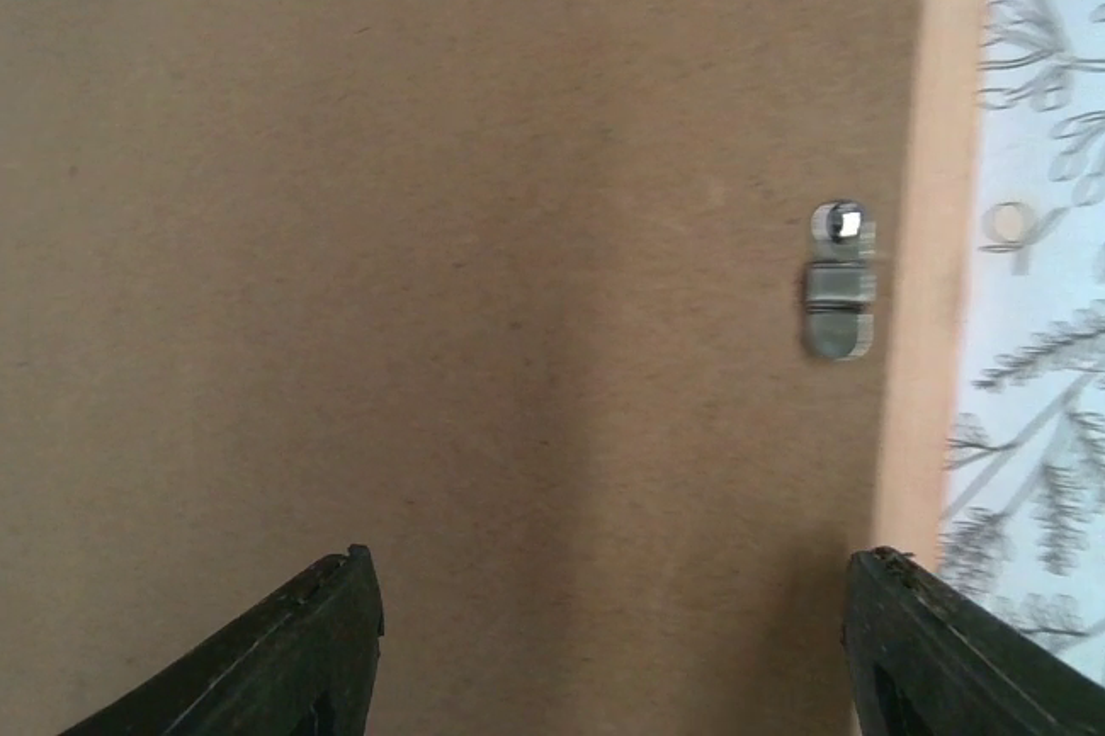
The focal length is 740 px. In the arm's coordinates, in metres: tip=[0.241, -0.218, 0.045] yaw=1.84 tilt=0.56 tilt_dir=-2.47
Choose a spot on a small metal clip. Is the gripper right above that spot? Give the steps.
Small metal clip: pixel (838, 284)
Spot straight below the gripper: (636, 561)
Gap right in the image ≈ 0.030 m
Gap up in the image ≈ 0.041 m
Image right, in the arm's axes = (cos(yaw), sin(yaw)) = (cos(1.84), sin(1.84)) = (-0.266, 0.964)
Image up, in the arm's axes = (-sin(yaw), cos(yaw)) = (-0.964, -0.266)
Move = gap right × image right + gap up × image up = 0.030 × (-0.266, 0.964) + 0.041 × (-0.964, -0.266) = (-0.048, 0.018) m
Goal = tip + move = (0.241, -0.218) + (-0.048, 0.018) = (0.193, -0.200) m
Length of the move = √((-0.048)² + 0.018²) = 0.051 m
Lined up (within 0.02 m)? 0.051 ≥ 0.02, so no
